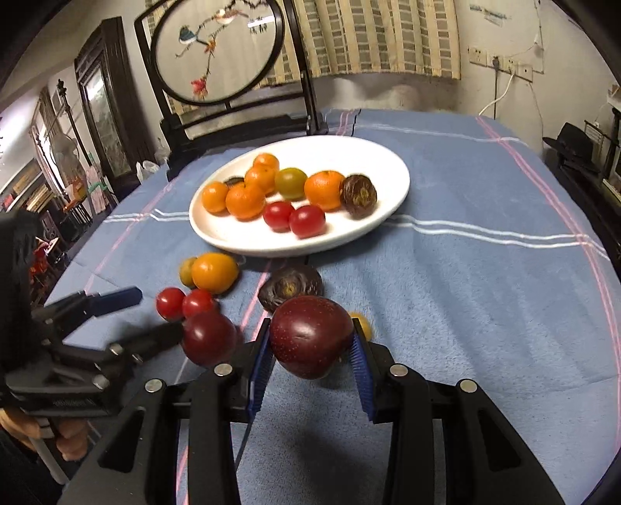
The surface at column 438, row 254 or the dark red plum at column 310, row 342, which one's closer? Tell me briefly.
The dark red plum at column 310, row 342 is the nearer one.
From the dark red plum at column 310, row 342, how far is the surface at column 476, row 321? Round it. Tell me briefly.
Roughly 5 inches.
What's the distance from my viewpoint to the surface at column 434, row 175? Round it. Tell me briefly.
Its depth is about 11 inches.
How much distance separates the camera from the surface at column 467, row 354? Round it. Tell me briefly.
Roughly 5 inches.
